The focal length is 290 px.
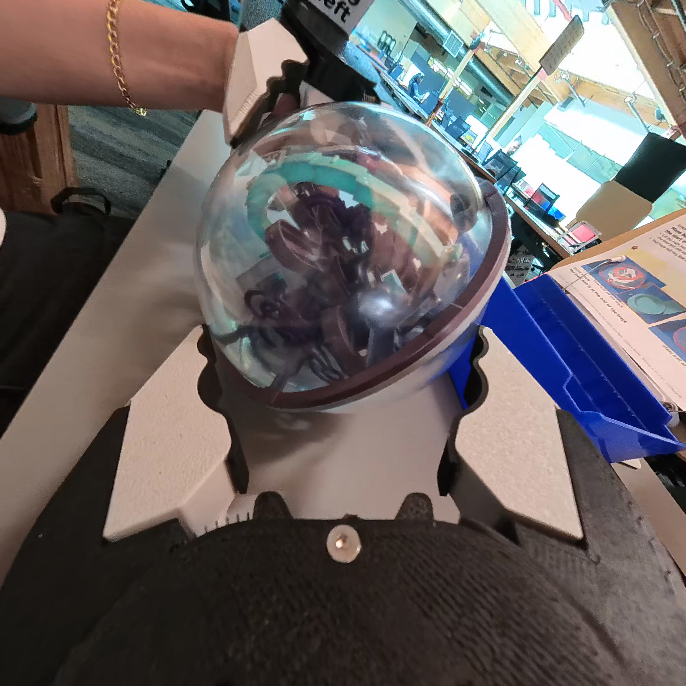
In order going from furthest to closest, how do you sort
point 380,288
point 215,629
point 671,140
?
point 671,140 → point 380,288 → point 215,629

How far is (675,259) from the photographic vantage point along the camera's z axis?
390mm

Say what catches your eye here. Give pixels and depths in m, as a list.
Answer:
- small steel ball [374, 306]: 0.099 m

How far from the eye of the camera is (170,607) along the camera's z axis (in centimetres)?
4.3

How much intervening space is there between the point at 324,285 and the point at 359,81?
0.17 m

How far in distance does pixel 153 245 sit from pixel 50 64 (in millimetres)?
155

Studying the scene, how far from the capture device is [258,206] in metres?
0.11

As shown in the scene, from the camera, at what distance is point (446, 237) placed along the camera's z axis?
0.341 feet

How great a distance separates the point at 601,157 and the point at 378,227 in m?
6.68

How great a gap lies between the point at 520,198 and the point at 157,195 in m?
5.53

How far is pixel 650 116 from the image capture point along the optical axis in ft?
15.77

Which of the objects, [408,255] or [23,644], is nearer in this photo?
[23,644]

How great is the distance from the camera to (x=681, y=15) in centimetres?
353.8

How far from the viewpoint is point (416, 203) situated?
10.4 centimetres

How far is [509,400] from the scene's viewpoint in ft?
0.28

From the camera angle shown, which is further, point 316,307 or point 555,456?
point 316,307

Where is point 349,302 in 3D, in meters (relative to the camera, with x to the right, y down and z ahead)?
(0.002, -0.014, 0.100)

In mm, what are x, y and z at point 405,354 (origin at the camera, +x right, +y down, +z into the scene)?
(20, 4, 94)
